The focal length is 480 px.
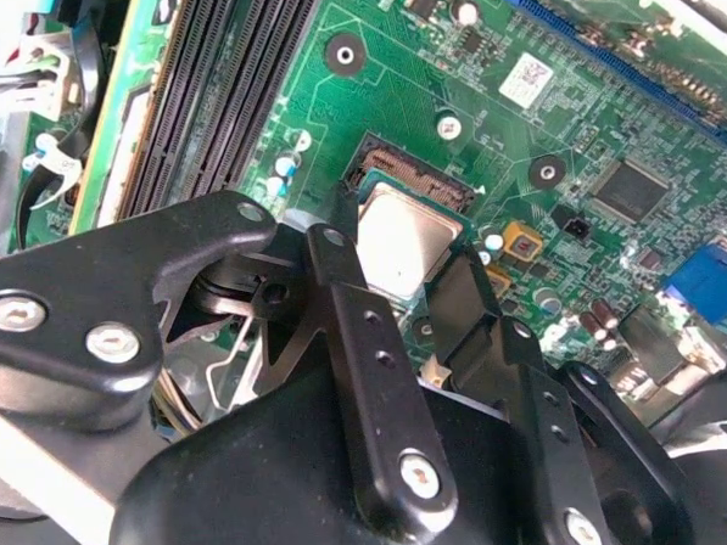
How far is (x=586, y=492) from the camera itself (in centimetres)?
7.6

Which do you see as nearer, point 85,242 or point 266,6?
point 85,242

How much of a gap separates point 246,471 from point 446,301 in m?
0.096

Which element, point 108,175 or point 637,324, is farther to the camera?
point 637,324

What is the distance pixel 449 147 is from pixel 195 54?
0.081 meters

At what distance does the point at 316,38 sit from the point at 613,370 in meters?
0.172

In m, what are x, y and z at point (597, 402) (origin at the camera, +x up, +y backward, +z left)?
(-0.031, -0.113, -0.055)

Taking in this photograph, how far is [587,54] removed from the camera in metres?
0.140

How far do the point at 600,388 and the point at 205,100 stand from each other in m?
0.138

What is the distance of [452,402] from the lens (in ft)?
0.293

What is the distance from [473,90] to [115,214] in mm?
120

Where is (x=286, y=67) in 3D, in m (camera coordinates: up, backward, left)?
(0.059, -0.138, 0.022)

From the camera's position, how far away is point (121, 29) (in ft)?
0.401

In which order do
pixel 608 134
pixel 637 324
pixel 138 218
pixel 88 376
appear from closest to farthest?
pixel 88 376 → pixel 138 218 → pixel 608 134 → pixel 637 324

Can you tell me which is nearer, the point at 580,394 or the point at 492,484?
the point at 492,484

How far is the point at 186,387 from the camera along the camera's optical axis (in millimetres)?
215

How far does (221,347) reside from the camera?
0.201m

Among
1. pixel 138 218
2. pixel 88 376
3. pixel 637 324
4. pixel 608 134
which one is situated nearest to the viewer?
pixel 88 376

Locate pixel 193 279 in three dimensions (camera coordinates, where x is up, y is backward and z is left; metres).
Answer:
(-0.001, -0.091, 0.032)

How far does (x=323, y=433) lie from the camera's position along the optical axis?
0.069m

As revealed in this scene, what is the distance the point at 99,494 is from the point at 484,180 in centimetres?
13.9

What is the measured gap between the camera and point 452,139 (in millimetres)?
154

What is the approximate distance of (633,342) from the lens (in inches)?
7.14
